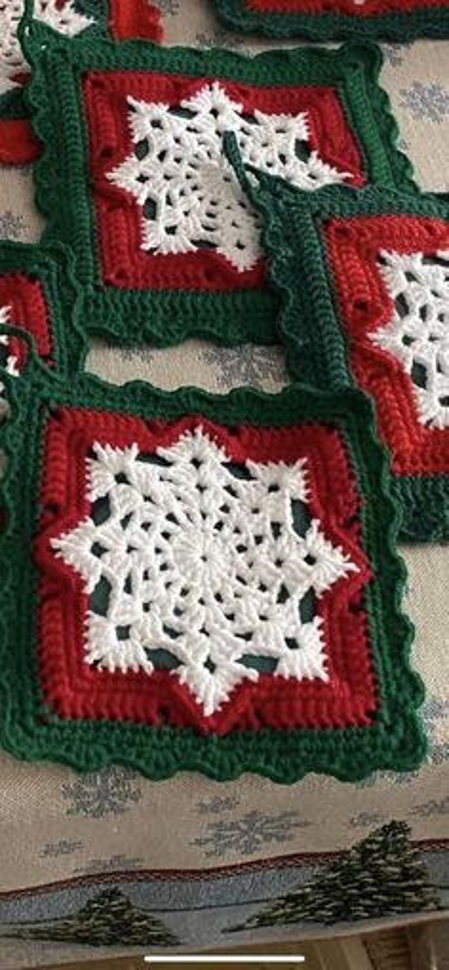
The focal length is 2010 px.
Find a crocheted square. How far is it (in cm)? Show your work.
Pixel: (183, 174)
Edge pixels: (50, 234), (377, 86)
Span in pixels = sqrt((377 - 50)**2 + (234 - 86)**2) = 359 px
Actual span ~ 12.5 cm
Depth = focal length * actual span / span in pixels = 2010 * 12.5 / 359 = 70.0 cm
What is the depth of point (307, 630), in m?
0.608
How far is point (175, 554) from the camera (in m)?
0.614
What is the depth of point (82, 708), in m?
0.592
